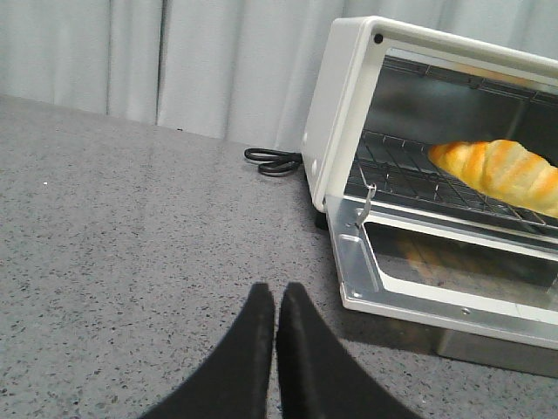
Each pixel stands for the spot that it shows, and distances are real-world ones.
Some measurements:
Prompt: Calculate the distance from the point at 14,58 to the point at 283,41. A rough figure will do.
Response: 15 inches

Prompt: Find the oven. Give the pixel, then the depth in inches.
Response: 336,131, 15 inches

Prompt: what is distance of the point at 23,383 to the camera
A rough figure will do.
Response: 8 inches

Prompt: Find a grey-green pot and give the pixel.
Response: grey-green pot not found

